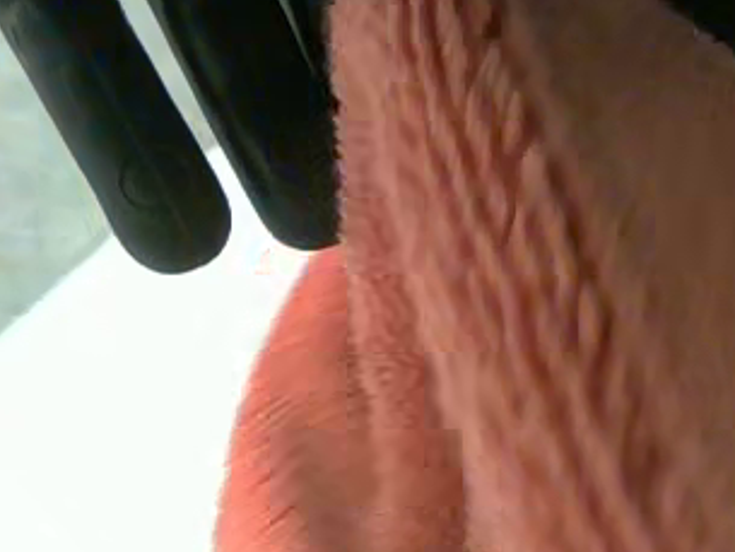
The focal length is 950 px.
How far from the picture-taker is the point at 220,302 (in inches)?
18.84

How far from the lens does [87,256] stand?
2.359 ft

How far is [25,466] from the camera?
47.5cm

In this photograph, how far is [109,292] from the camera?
23.70 inches

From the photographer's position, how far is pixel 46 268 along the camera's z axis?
27.95 inches

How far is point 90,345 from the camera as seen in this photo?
54.7cm

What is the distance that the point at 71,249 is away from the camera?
71.4 centimetres

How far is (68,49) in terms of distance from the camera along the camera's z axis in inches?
4.96

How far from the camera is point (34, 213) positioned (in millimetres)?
700
